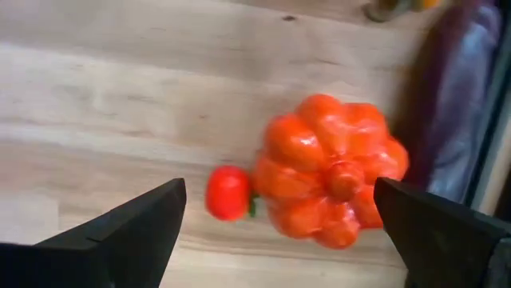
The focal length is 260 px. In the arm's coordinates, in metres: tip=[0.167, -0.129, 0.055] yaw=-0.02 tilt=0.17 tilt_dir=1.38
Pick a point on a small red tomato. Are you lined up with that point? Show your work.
Small red tomato: pixel (228, 192)
Spot straight below the gripper: (281, 175)
Error right in the picture ≈ -0.030 m
Error up in the picture ≈ -0.022 m
Picture right, in the arm's axes = (cos(yaw), sin(yaw)) = (cos(-0.02), sin(-0.02)) = (1.000, -0.020)
Picture up, in the arm's axes = (-sin(yaw), cos(yaw)) = (0.020, 1.000)
Move = error right * picture right + error up * picture up = -0.030 * (1.000, -0.020) + (-0.022) * (0.020, 1.000) = (-0.030, -0.021) m
Target = tip + move = (0.167, -0.129) + (-0.030, -0.021) = (0.137, -0.150) m
Distance to move = sqrt((-0.030)^2 + (-0.021)^2) = 0.037 m
Lined up (within 0.02 m)? 0.037 >= 0.02, so no
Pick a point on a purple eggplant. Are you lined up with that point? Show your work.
Purple eggplant: pixel (459, 104)
Spot straight below the gripper: (281, 175)
Error right in the picture ≈ 0.103 m
Error up in the picture ≈ 0.034 m
Picture right, in the arm's axes = (cos(yaw), sin(yaw)) = (cos(-0.02), sin(-0.02)) = (1.000, -0.020)
Picture up, in the arm's axes = (-sin(yaw), cos(yaw)) = (0.020, 1.000)
Move = error right * picture right + error up * picture up = 0.103 * (1.000, -0.020) + 0.034 * (0.020, 1.000) = (0.104, 0.032) m
Target = tip + move = (0.167, -0.129) + (0.104, 0.032) = (0.271, -0.097) m
Distance to move = sqrt(0.104^2 + 0.032^2) = 0.109 m
Lined up (within 0.02 m)? 0.109 >= 0.02, so no
